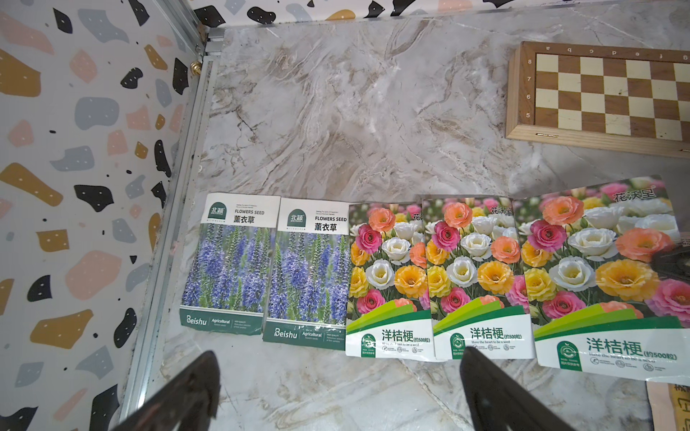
| the chessboard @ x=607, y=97 fingertip range | 16.8 in |
